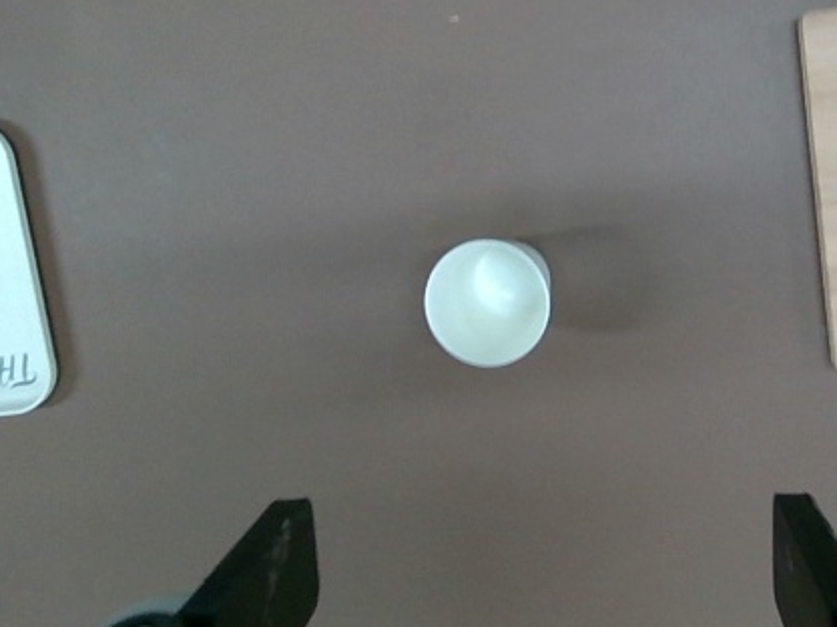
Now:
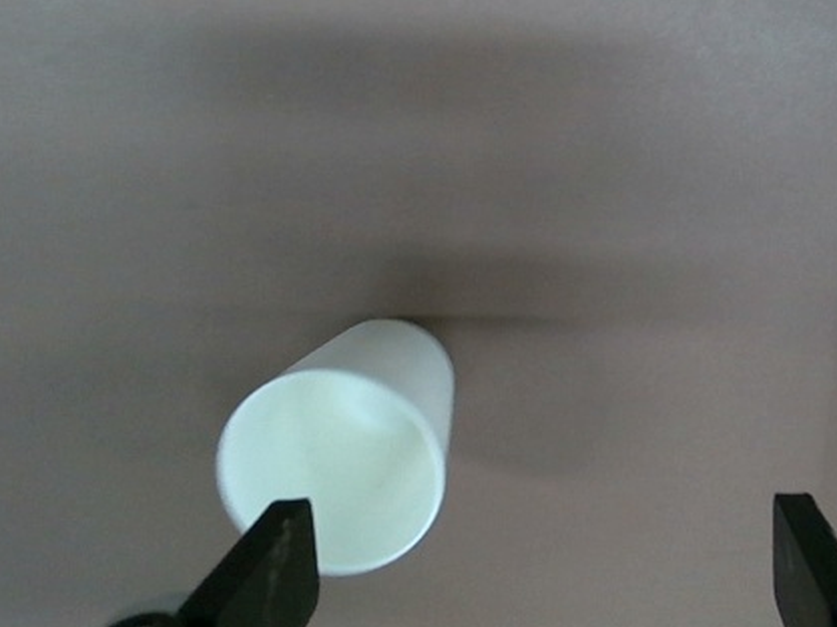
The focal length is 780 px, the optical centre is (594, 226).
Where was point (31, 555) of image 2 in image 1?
[307, 436]
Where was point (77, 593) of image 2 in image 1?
[337, 459]
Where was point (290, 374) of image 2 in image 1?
[457, 249]
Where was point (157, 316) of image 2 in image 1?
[368, 264]
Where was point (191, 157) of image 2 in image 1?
[378, 163]
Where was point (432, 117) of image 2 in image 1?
[513, 113]
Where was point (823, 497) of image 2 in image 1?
[802, 314]
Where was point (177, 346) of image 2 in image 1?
[382, 281]
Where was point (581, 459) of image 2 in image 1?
[638, 313]
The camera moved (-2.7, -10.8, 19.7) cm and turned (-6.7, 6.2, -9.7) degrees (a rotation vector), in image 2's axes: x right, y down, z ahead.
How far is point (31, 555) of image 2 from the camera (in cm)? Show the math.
In image 1: (307, 436)
Lens distortion: small
Without the rotation = (307, 436) rotated by (6.7, -6.2, 9.7) degrees = (189, 289)
Parallax in y = 289 - 555 = -266 px
Pixels from centre = 289 - 226 = 63 px
Depth = (focal length * move down - pixels from centre * move ahead) / parallax = (780 * (-10.8) - 63 * 19.7) / (-266) = (-8424 - 1241.1) / (-266) = -9665.1 / (-266) = 36.3 cm
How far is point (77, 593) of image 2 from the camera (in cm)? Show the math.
In image 1: (337, 459)
Lens distortion: small
Without the rotation = (337, 459) rotated by (6.7, -6.2, 9.7) degrees = (218, 317)
Parallax in y = 317 - 593 = -276 px
Pixels from centre = 317 - 226 = 91 px
Depth = (focal length * move down - pixels from centre * move ahead) / parallax = (780 * (-10.8) - 91 * 19.7) / (-276) = (-8424 - 1792.7) / (-276) = -10216.7 / (-276) = 37.0 cm
